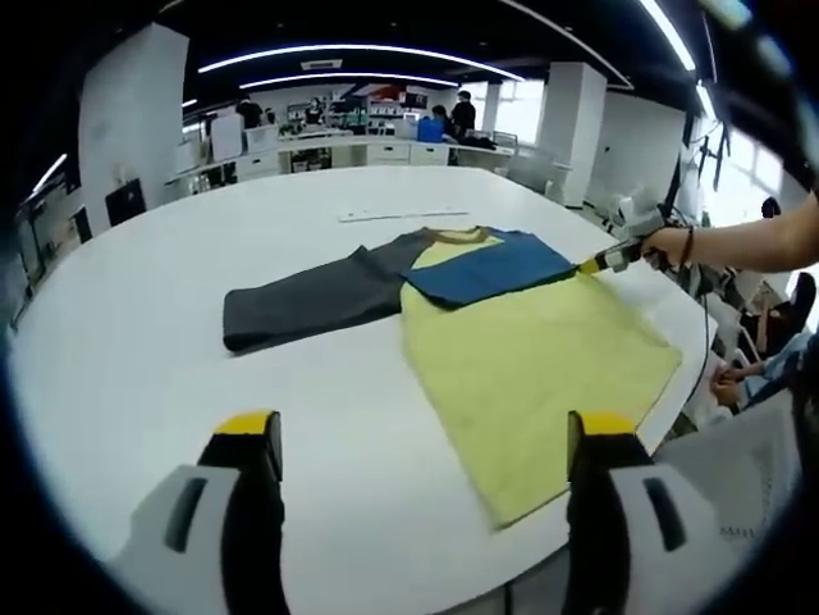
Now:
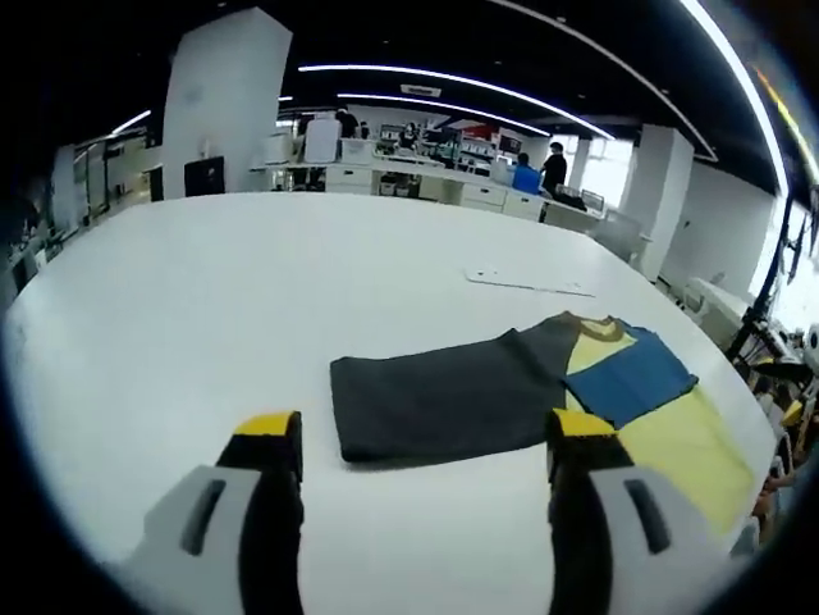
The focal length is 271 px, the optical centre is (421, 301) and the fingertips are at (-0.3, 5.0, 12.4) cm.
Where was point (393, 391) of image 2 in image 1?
[264, 303]
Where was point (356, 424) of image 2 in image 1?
[237, 327]
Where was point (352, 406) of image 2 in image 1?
[235, 318]
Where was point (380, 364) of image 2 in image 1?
[259, 289]
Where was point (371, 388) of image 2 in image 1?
[250, 305]
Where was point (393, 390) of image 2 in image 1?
[264, 302]
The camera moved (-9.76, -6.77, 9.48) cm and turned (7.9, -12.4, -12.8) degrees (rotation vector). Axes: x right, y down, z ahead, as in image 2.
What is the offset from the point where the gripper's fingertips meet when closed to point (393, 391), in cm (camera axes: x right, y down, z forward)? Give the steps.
In image 1: (264, 303)
Lens distortion: too large to triangulate
Estimated depth ~ 22.2 cm
Right of the camera ~ -2.4 cm
Down from the camera ~ 7.7 cm
From the fingertips = (right, down, depth) - fingertips = (-2.4, 7.7, 22.2) - (-0.3, 5.0, 12.4) = (-2.1, 2.7, 9.8) cm
If I closed now, would that point be between the fingertips? no
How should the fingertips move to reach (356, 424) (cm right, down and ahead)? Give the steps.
In image 1: (237, 327)
Lens distortion: too large to triangulate
Estimated depth ~ 18.6 cm
Right of the camera ~ -4.9 cm
Down from the camera ~ 9.3 cm
From the fingertips = (right, down, depth) - fingertips = (-4.9, 9.3, 18.6) - (-0.3, 5.0, 12.4) = (-4.6, 4.3, 6.2) cm
If I closed now, would that point be between the fingertips? no
